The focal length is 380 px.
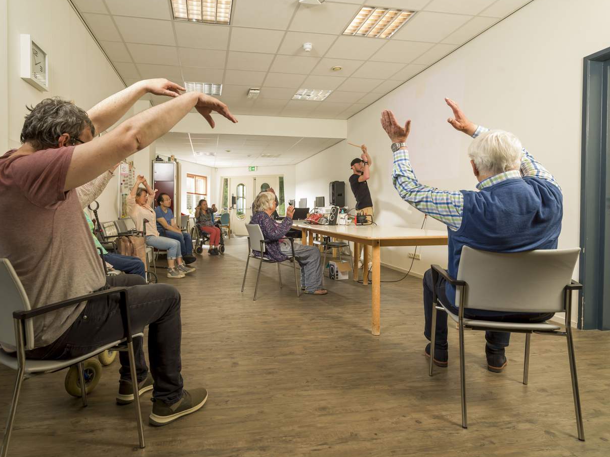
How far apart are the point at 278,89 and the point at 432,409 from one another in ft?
17.8

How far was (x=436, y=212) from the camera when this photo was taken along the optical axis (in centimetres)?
159

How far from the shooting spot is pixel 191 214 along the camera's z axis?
13339mm

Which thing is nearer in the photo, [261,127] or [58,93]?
[58,93]

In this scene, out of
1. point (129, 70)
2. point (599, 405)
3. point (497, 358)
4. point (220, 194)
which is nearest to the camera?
point (599, 405)

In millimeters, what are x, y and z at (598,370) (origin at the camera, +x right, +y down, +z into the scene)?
(1666, 811, 2115)

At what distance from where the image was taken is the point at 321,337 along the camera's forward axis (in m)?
2.71

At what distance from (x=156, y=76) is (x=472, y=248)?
541 cm

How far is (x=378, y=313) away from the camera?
2.76 m

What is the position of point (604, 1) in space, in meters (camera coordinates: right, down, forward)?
(2.22, -1.68, 2.75)

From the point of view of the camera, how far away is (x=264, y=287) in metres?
4.53

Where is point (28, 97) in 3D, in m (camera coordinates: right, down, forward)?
(-2.01, -0.95, 2.76)

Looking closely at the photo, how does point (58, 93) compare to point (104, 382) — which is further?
point (58, 93)

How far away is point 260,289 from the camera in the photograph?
4409mm

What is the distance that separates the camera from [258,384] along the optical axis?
1.97m

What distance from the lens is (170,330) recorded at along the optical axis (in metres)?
1.55

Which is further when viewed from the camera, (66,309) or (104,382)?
(104,382)

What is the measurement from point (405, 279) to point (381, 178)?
2.08 m

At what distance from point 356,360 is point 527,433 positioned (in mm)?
964

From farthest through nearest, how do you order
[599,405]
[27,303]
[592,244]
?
[592,244] > [599,405] > [27,303]

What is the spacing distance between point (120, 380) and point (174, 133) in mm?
6960

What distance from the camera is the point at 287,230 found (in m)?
4.02

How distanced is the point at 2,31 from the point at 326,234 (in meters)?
2.86
